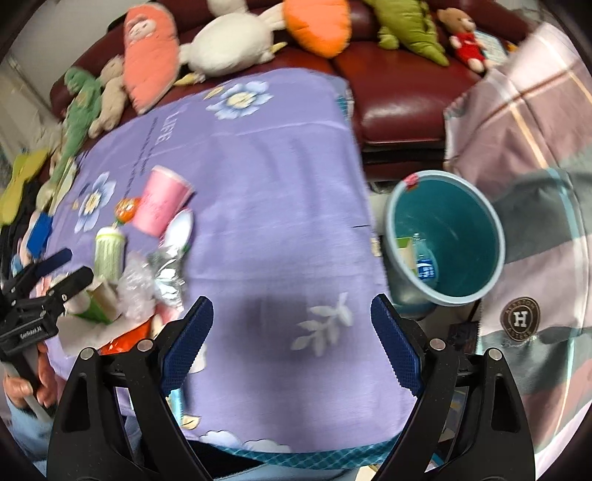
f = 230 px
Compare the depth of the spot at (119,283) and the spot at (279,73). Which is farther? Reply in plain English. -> Comparing the spot at (279,73) and the spot at (119,283), the more distant object is the spot at (279,73).
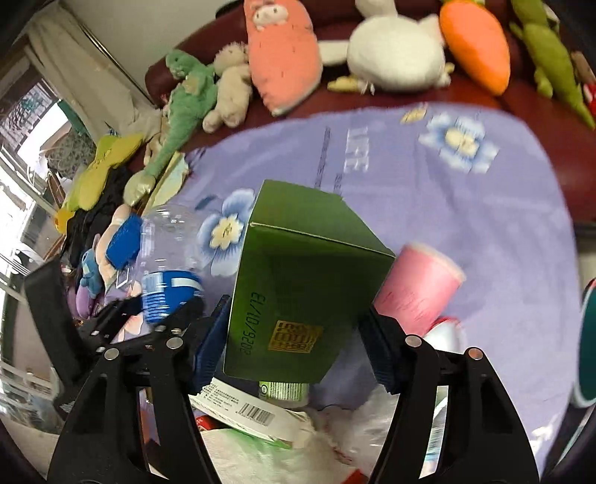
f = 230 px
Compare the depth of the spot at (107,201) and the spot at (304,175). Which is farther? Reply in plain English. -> Comparing the spot at (304,175) and the spot at (107,201), the more distant object is the spot at (107,201).
